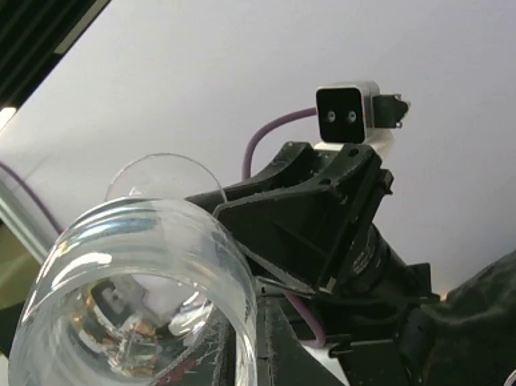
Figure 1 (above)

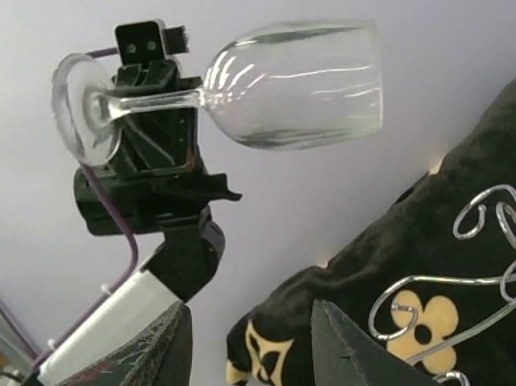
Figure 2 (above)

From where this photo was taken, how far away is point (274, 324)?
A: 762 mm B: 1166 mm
A
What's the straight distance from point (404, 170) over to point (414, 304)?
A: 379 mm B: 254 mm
B
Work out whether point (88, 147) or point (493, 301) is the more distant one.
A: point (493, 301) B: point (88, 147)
A
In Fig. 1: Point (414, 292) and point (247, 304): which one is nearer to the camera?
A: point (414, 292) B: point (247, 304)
B
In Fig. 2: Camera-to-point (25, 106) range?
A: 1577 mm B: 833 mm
B
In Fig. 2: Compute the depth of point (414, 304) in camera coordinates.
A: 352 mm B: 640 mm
B
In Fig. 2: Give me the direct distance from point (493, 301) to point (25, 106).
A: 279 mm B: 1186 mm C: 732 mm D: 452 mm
C
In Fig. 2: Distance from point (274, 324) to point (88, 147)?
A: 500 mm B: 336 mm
A
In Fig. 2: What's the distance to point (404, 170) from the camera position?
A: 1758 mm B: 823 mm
B
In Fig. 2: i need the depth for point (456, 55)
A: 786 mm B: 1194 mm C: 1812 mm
A
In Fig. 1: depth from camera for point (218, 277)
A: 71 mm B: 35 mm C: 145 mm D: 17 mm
C
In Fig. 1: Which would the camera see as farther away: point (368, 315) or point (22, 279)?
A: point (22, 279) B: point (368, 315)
A
